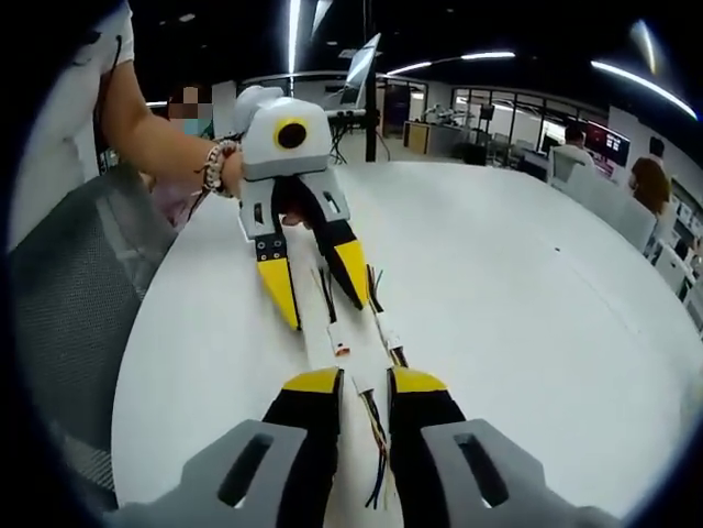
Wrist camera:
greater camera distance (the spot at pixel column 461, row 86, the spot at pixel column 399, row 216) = spot at pixel column 461, row 86
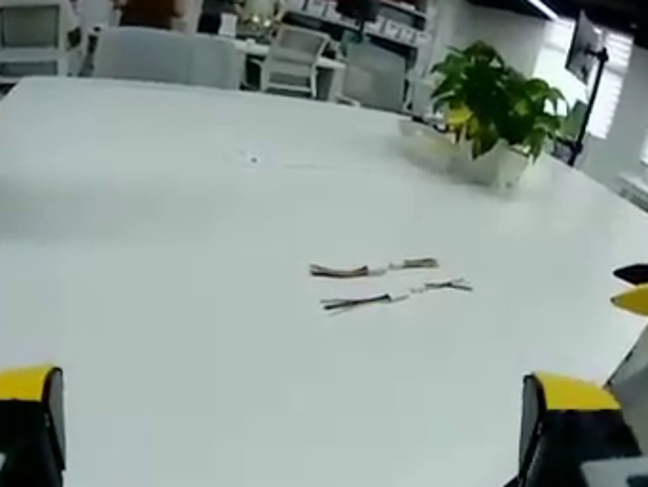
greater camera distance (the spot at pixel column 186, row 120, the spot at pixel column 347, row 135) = spot at pixel column 347, row 135
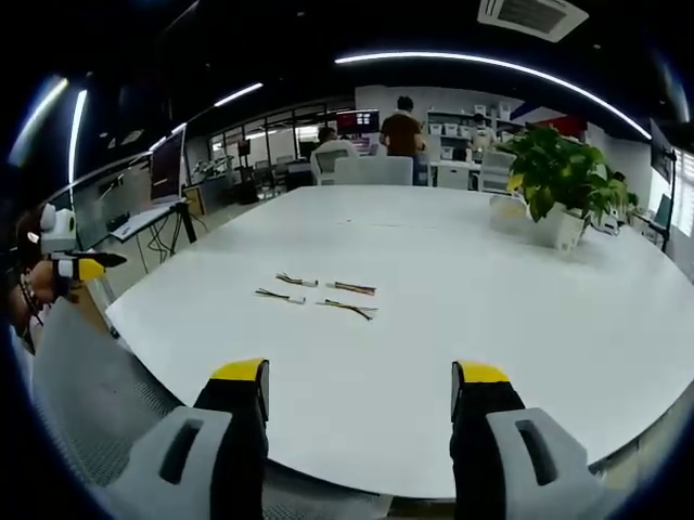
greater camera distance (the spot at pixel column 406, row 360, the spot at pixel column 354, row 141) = spot at pixel column 354, row 141
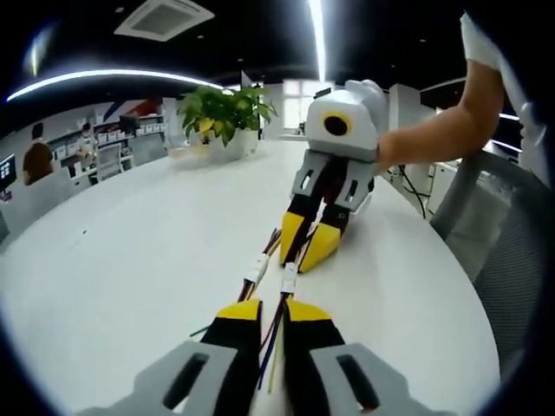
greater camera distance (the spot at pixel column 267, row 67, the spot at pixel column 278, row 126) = spot at pixel column 278, row 126
